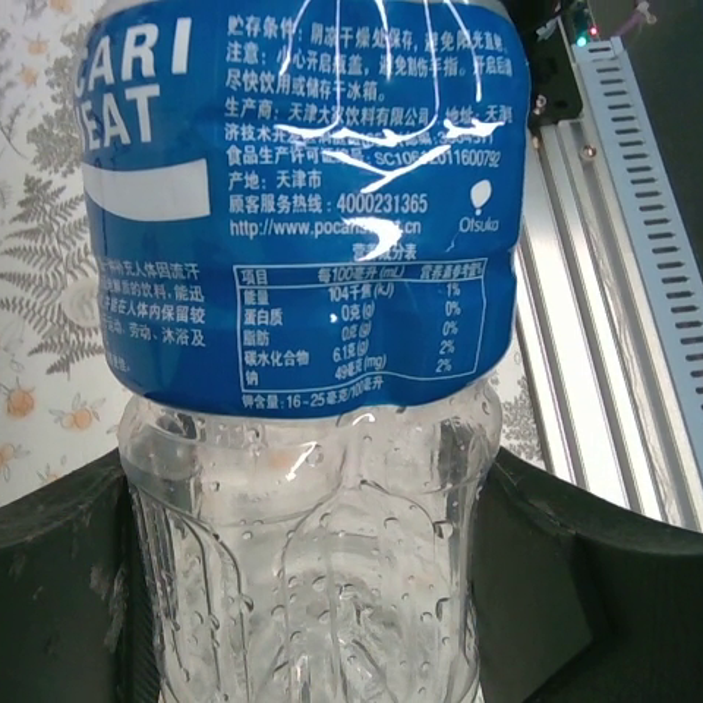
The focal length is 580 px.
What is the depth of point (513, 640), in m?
0.09
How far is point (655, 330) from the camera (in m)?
0.38
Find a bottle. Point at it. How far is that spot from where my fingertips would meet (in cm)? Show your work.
Where the fingertips would meet: pixel (317, 425), depth ≈ 14.9 cm
Bottle: pixel (303, 169), depth ≈ 6.2 cm
Ahead = object depth − fingertip depth = 6.2 − 14.9 = -8.7 cm
Right of the fingertips ≈ -0.2 cm
Down from the fingertips ≈ -3.9 cm
Straight-line distance = √(ahead² + right² + down²) = √((-8.7)² + (-0.2)² + (-3.9)²) = 9.5 cm
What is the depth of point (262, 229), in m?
0.06
